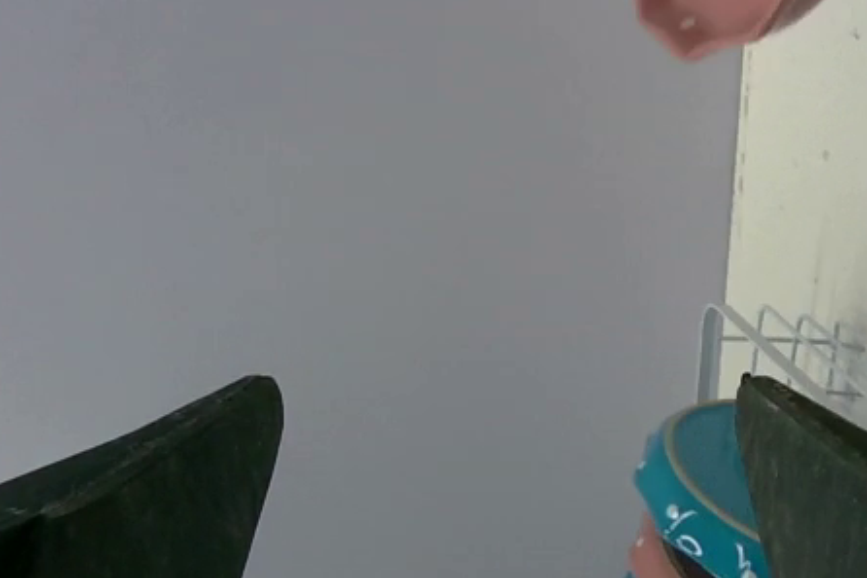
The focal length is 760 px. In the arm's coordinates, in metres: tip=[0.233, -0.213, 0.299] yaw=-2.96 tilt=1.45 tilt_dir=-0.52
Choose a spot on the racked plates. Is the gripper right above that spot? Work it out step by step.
Racked plates: pixel (696, 553)
Where the gripper would land: right of the picture
Error right in the picture ≈ -0.183 m
Error up in the picture ≈ -0.149 m
Picture right, in the arm's axes = (cos(yaw), sin(yaw)) = (cos(-2.96), sin(-2.96)) = (-0.984, -0.181)
Picture up, in the arm's axes = (-sin(yaw), cos(yaw)) = (0.181, -0.984)
Move = error right × picture right + error up × picture up = -0.183 × (-0.984, -0.181) + (-0.149) × (0.181, -0.984) = (0.153, 0.180) m
Target = tip + move = (0.233, -0.213) + (0.153, 0.180) = (0.386, -0.033) m
Length of the move = √(0.153² + 0.180²) = 0.236 m
Lined up (within 0.02 m)? 0.236 ≥ 0.02, so no
